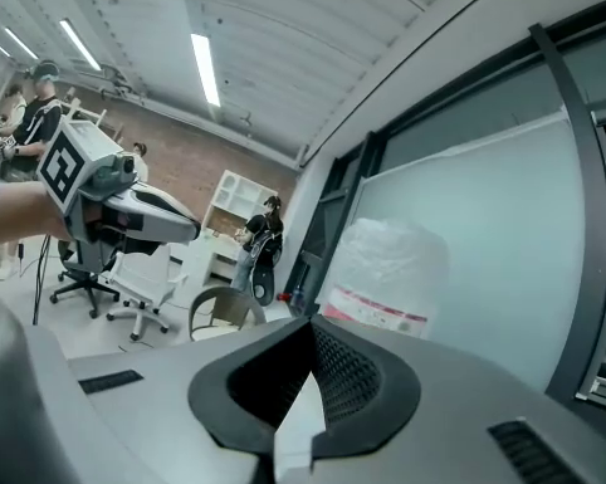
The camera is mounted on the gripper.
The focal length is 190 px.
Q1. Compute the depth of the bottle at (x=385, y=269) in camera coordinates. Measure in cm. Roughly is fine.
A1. The depth is 32 cm.

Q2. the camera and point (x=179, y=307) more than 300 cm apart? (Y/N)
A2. N

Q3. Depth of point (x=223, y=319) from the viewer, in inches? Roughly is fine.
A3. Somewhere near 56 in.

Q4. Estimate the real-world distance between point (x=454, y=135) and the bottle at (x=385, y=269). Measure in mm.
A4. approx 1279 mm

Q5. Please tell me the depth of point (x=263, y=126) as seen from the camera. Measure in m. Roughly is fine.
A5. The depth is 2.98 m.

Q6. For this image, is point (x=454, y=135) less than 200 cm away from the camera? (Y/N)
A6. Y

